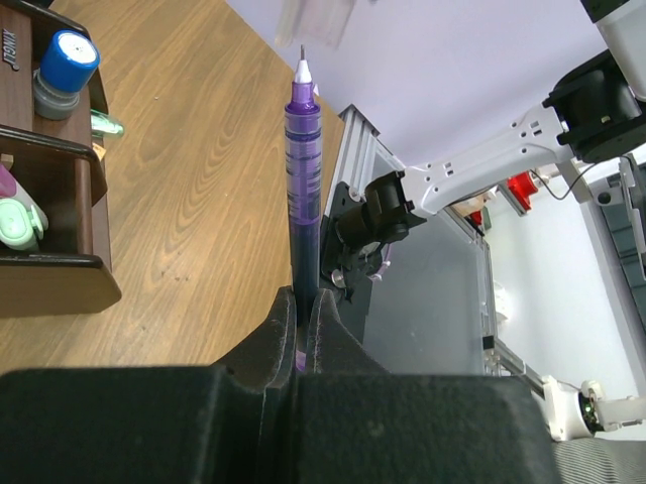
What is the distance between the camera and the spot at (78, 109)?

0.307 metres.

Is the spot at (547, 396) or the spot at (407, 365) the nearer one?

The spot at (407, 365).

How far away from the viewer does the spot at (28, 59) sit?

That's 0.253 metres.

In this picture, how far from the camera is the spot at (433, 267)?

Maybe 0.841 metres.

Hey, which is nearer the camera, the spot at (512, 286) or the spot at (627, 286)?

The closer one is the spot at (627, 286).

Give me the direct distance from the spot at (627, 286) to the spot at (28, 59).

I get 2.457 metres.

